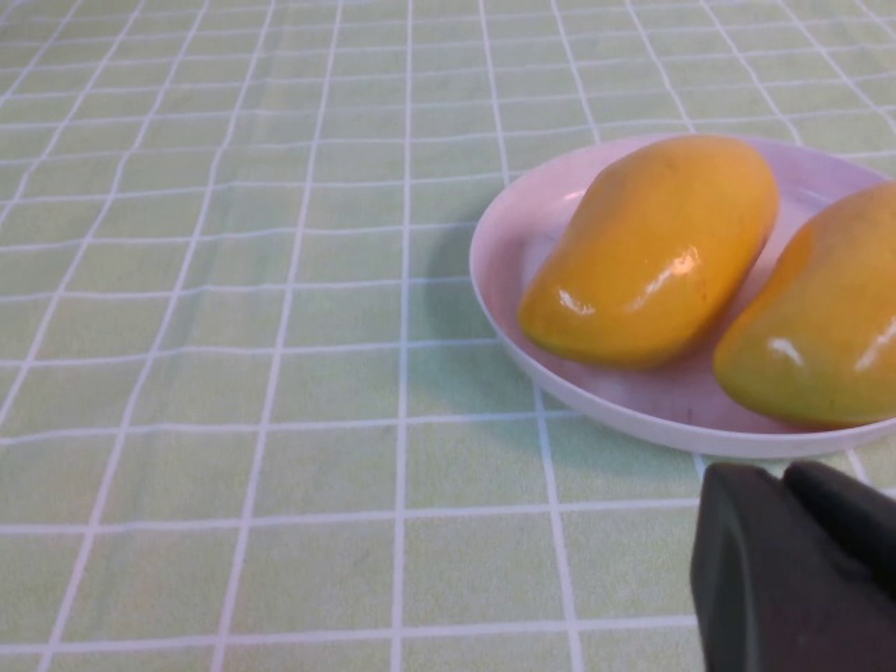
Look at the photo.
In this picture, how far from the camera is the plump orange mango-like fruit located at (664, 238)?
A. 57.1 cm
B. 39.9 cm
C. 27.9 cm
C.

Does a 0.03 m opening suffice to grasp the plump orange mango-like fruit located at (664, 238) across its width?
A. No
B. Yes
A.

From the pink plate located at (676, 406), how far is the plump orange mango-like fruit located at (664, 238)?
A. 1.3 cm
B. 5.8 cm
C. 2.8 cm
B.

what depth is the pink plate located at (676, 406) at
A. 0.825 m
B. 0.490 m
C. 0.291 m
C.

